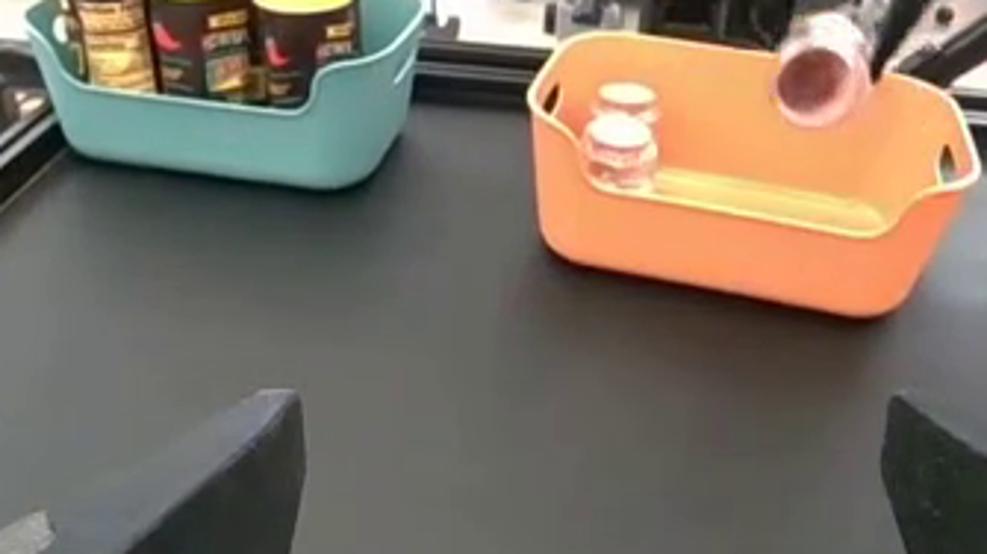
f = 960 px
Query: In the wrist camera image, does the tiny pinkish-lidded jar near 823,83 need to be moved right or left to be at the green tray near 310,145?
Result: Left
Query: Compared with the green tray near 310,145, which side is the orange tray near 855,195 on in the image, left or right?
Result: Right
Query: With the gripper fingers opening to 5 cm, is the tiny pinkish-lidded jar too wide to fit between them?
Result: No
